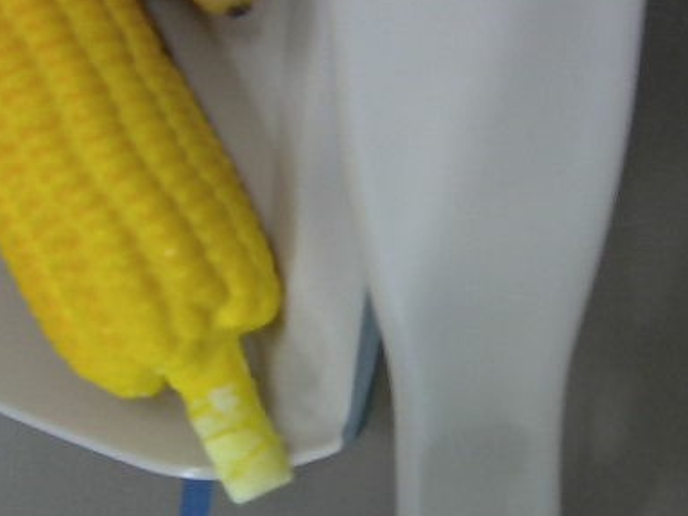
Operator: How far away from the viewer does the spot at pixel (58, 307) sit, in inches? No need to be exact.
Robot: 6 inches.
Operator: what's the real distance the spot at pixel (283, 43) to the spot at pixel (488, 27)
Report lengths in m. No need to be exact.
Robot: 0.08 meters.
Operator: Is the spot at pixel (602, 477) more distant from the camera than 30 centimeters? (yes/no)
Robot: No.
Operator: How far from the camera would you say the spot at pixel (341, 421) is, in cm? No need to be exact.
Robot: 18 centimeters.
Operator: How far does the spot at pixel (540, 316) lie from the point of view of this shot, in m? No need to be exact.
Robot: 0.10 meters.
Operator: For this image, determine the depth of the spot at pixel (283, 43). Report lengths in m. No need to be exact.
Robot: 0.17 meters.
